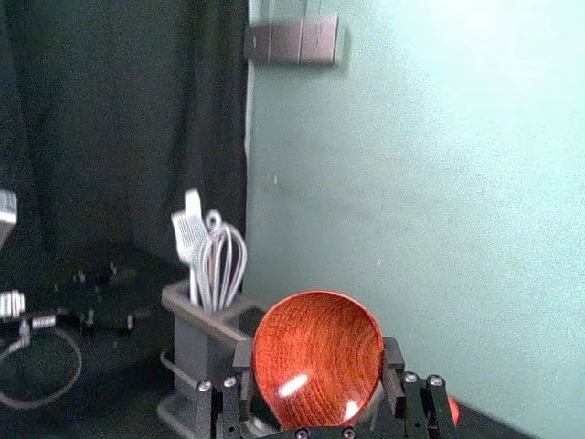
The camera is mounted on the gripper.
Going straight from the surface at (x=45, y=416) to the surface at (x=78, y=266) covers 40.8 centimetres.
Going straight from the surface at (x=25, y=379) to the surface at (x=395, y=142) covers 73.7 centimetres.
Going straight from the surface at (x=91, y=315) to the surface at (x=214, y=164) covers 60.5 centimetres.
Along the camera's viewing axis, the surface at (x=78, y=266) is 74.8 centimetres out.
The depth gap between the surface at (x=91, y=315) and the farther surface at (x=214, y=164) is 54.6 centimetres.
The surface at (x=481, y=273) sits 71.9 centimetres from the camera.
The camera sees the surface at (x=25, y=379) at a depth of 44.5 centimetres.
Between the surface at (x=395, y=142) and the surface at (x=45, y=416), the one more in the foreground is the surface at (x=45, y=416).
